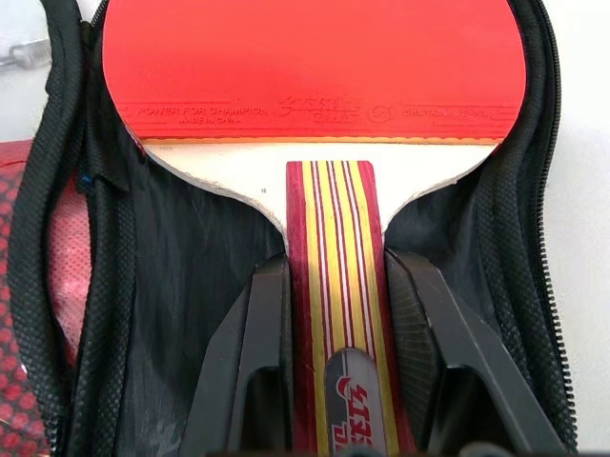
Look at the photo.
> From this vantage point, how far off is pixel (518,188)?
12.5 cm
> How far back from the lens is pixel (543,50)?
13.9 cm
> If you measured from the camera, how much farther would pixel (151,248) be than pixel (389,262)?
2.3 cm
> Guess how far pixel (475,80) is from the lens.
11.8 cm
